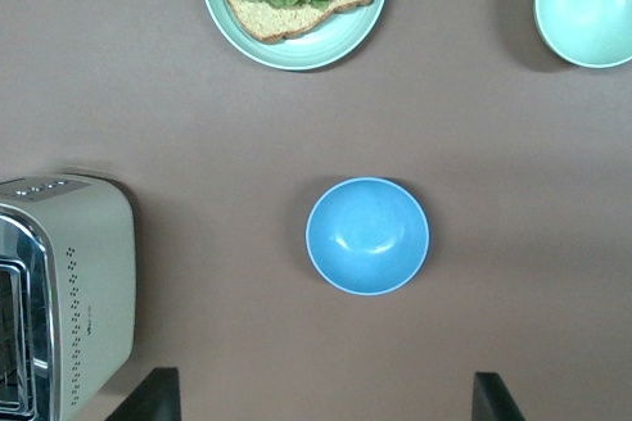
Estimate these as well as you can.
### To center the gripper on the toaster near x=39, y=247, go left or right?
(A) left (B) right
(A) left

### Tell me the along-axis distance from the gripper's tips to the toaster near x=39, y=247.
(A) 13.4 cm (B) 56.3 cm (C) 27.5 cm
(C) 27.5 cm

